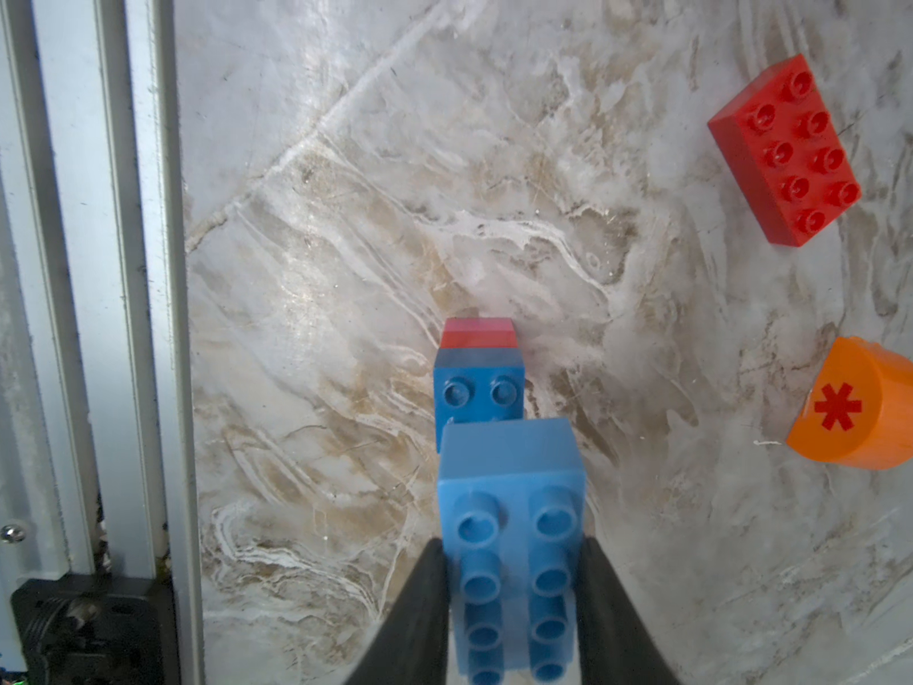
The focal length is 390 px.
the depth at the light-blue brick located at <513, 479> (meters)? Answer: The camera is 0.082 meters from the light-blue brick located at <513, 479>.
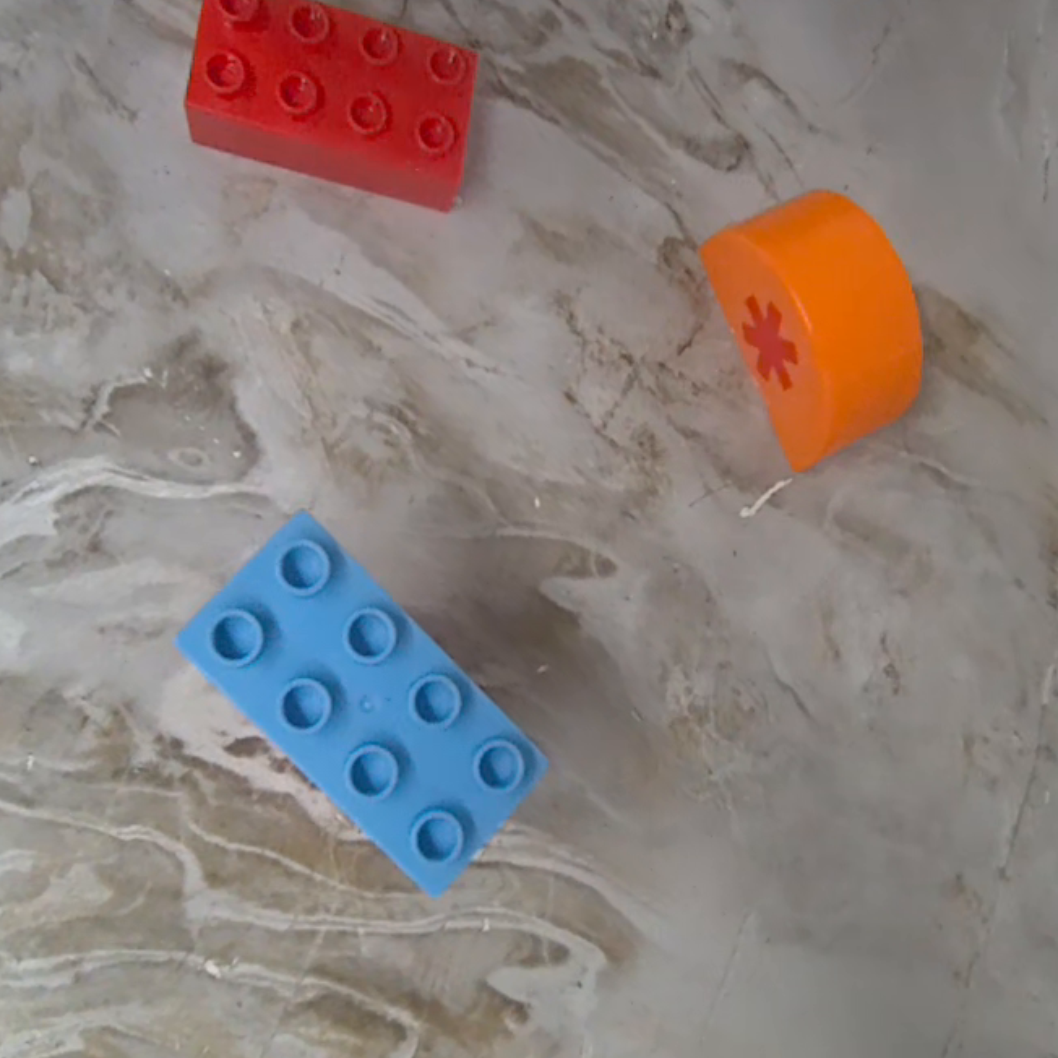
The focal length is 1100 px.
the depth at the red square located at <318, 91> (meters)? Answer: The camera is 0.255 meters from the red square located at <318, 91>.
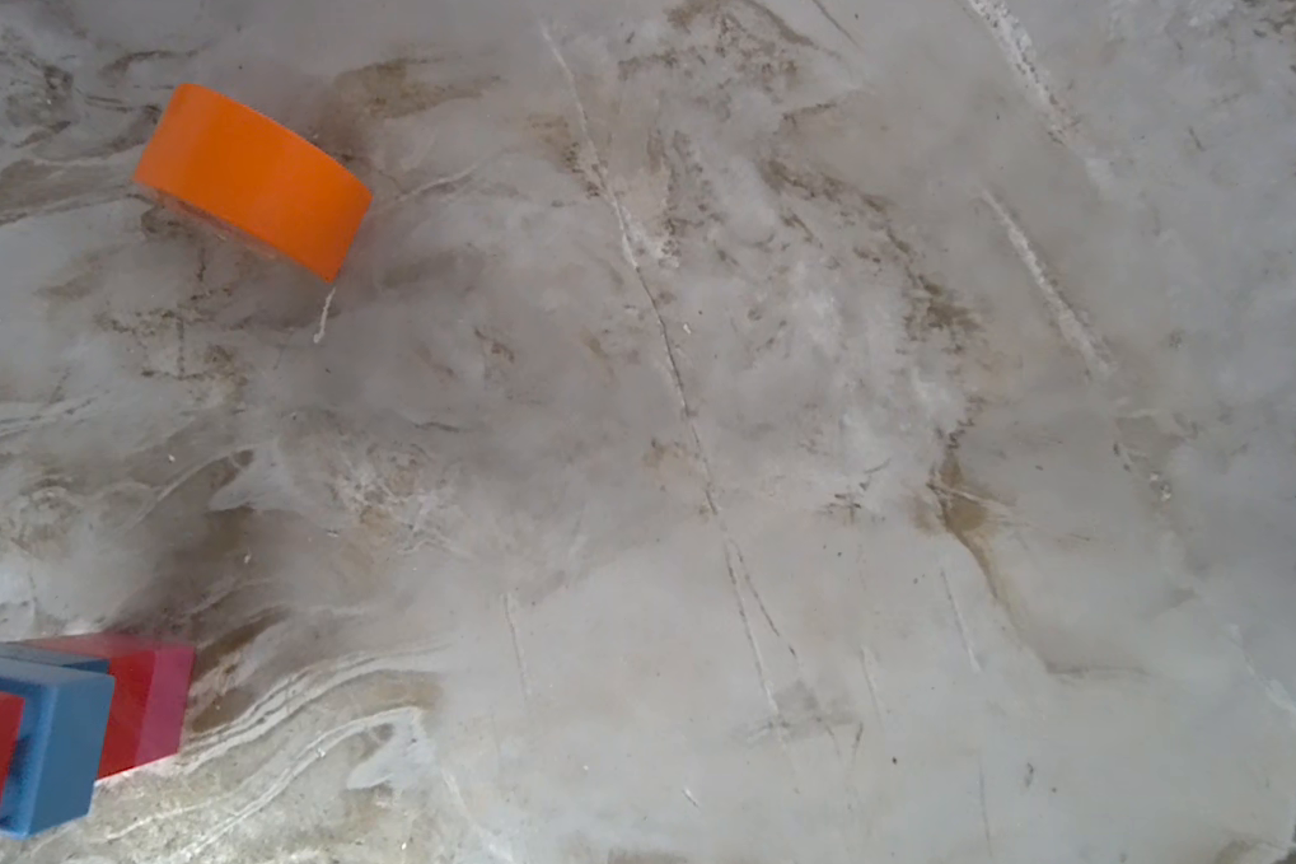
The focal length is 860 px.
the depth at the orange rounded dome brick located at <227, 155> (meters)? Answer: The camera is 0.252 meters from the orange rounded dome brick located at <227, 155>.
